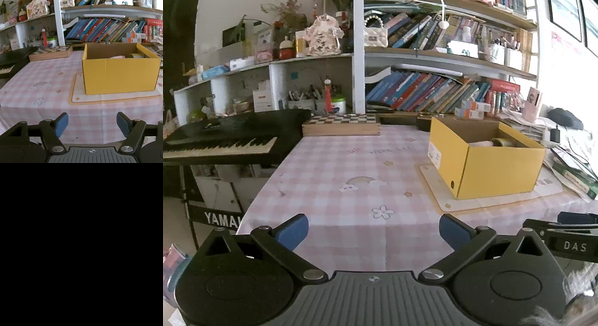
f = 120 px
Of the two, the point at (81, 124) and the point at (30, 57), the one nearest the camera is the point at (81, 124).
The point at (24, 6) is at a depth of 80.3 cm.
Of the point at (139, 59) and the point at (8, 106), the more distant from the viewpoint is the point at (8, 106).
The depth of the yellow cardboard box near (121, 73) is 32.3 cm.
The distance between the camera and the point at (55, 31) comes out to 102.1 cm.
